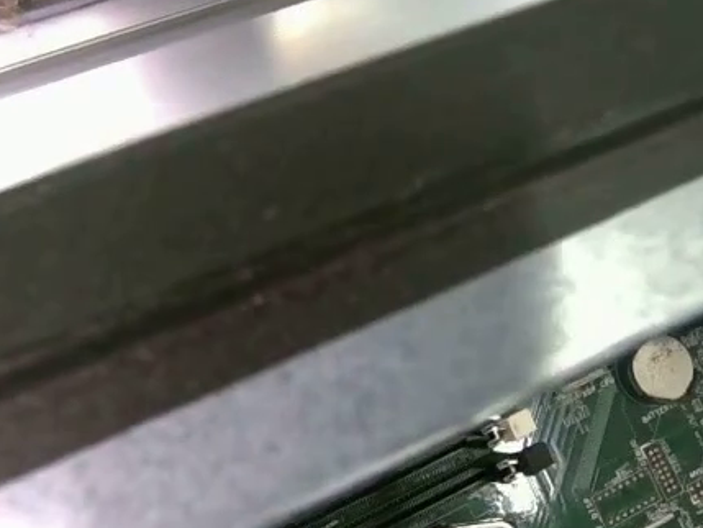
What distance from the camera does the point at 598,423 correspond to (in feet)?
0.625

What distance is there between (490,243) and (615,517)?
18.3 centimetres

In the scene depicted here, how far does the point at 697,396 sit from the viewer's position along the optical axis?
199mm

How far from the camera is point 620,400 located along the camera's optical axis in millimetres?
194

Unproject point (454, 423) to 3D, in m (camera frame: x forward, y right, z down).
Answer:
(0.031, 0.005, 0.008)

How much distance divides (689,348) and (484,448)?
0.247 ft

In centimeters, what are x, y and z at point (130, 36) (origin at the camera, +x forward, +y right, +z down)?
(21.7, -7.3, -7.5)

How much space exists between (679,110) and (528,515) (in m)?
0.167

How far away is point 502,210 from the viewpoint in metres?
0.034

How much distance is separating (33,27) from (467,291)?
0.226 metres

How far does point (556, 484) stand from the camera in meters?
0.184

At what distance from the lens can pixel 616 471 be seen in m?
0.188

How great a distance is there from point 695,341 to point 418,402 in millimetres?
201

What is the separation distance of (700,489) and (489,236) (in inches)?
7.81

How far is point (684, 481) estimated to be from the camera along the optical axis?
19.1 centimetres

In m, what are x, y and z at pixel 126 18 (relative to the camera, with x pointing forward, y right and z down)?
(0.219, -0.075, -0.081)

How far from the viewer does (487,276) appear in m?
0.033

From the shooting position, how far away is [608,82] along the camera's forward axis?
1.41 inches
